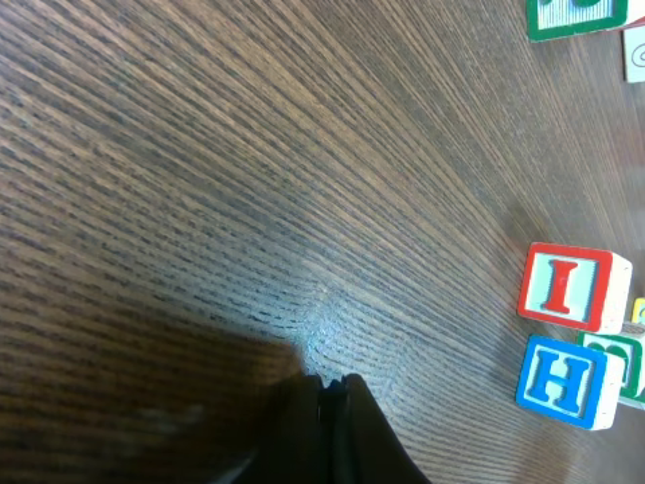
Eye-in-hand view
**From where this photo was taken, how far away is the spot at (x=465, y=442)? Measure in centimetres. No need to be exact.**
Depth: 15 cm.

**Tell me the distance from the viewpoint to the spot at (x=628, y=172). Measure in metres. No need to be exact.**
Its depth is about 0.25 m.

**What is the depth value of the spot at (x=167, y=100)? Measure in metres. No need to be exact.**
0.07 m from the camera.

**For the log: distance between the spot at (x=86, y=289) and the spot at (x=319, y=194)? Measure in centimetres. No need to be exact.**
It's about 5 cm.

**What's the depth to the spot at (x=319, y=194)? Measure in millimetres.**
I'd say 93 mm.

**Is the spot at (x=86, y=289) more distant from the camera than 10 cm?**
No.

